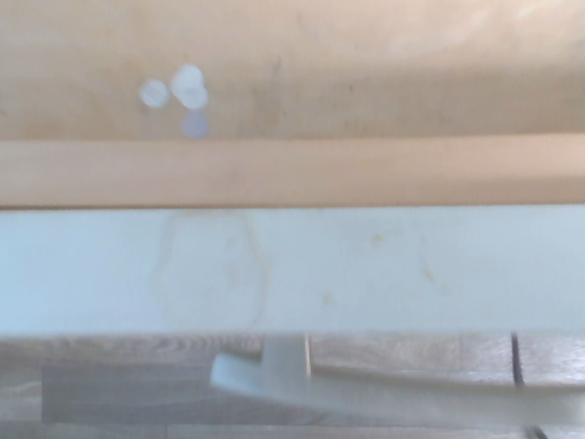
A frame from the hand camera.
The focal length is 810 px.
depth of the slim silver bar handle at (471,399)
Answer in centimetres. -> 17.1
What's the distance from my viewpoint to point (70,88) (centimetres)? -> 23.2
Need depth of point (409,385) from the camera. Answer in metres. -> 0.173
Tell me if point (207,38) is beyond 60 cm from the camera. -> No.
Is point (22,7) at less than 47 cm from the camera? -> Yes.
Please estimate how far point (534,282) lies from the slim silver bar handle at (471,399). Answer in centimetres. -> 5.0
